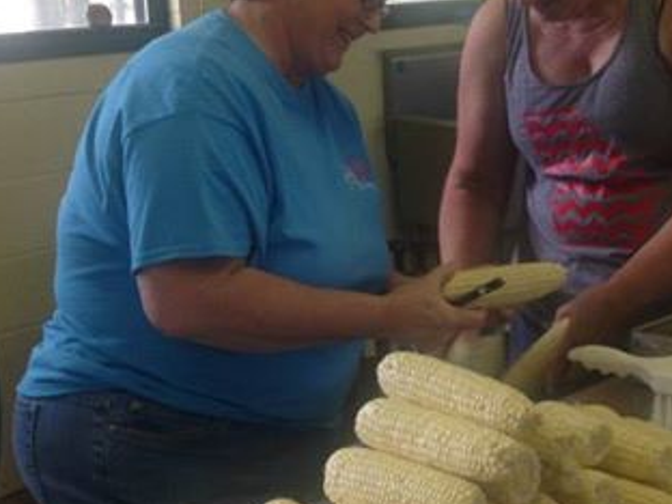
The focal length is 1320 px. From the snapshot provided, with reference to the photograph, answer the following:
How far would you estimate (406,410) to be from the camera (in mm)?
1221

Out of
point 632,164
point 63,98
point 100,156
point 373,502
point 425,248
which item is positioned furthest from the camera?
point 425,248

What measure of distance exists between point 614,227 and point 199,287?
743mm

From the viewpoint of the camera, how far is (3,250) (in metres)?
3.50

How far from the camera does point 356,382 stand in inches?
77.0

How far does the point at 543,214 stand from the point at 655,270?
0.30 meters

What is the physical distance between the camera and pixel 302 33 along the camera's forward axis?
1.69m

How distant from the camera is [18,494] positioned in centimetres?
369

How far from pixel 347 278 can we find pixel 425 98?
261 centimetres

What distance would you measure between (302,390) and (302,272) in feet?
0.55

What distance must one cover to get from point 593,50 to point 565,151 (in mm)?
163

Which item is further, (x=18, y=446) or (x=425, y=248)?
(x=425, y=248)

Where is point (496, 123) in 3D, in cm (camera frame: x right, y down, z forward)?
(26, -21, 216)

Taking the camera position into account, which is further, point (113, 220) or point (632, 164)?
point (632, 164)

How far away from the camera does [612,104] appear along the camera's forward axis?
6.28 feet

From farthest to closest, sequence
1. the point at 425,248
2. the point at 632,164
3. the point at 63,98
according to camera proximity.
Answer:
1. the point at 425,248
2. the point at 63,98
3. the point at 632,164

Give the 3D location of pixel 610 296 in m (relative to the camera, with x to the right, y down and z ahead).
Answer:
(0.38, 0.06, 1.81)

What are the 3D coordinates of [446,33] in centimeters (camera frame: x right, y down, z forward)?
(37, -73, 440)

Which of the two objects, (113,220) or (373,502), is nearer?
(373,502)

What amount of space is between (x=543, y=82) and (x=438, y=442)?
0.96 m

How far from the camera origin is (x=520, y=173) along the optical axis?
7.24 ft

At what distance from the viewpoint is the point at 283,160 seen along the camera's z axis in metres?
1.63

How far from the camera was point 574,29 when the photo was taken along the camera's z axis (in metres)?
2.01
